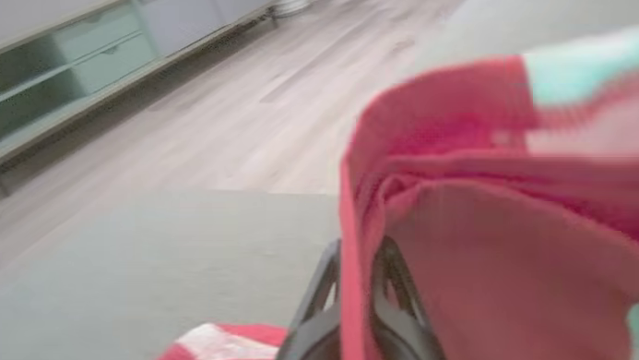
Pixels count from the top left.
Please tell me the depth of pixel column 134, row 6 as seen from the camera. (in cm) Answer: 232.2cm
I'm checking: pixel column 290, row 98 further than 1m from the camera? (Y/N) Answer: Y
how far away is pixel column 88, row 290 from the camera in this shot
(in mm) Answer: 383mm
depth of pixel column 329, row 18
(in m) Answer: 2.926m
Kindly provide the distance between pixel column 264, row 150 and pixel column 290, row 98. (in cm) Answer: 42.9cm
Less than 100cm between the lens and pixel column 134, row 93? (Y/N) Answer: N
